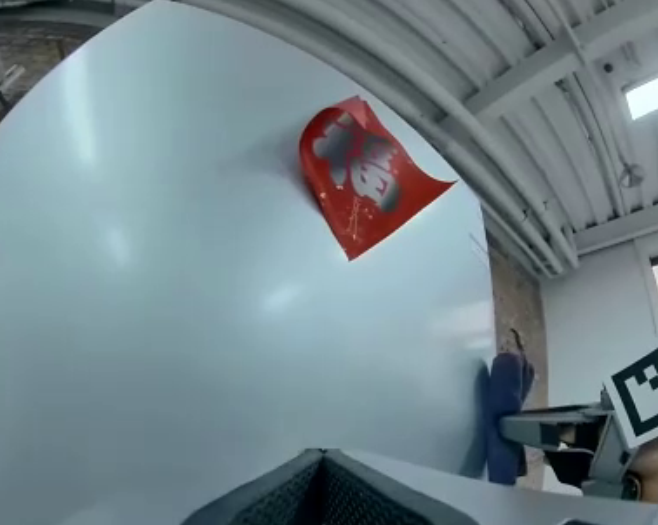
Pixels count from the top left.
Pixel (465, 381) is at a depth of 23.6 centimeters.
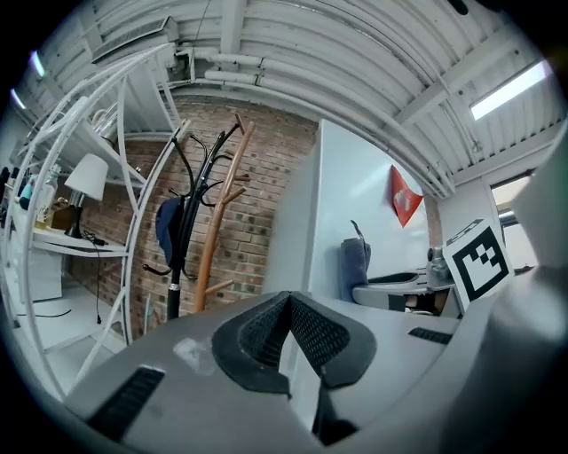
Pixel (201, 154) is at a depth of 79.4 centimeters.
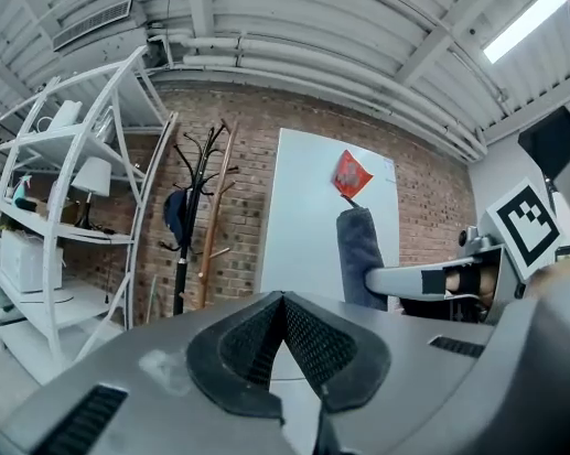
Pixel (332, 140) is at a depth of 56.3 centimeters.
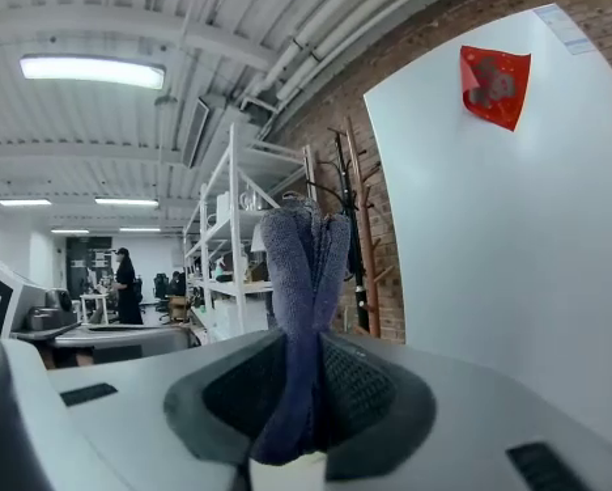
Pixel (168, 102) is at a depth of 118.6 centimeters.
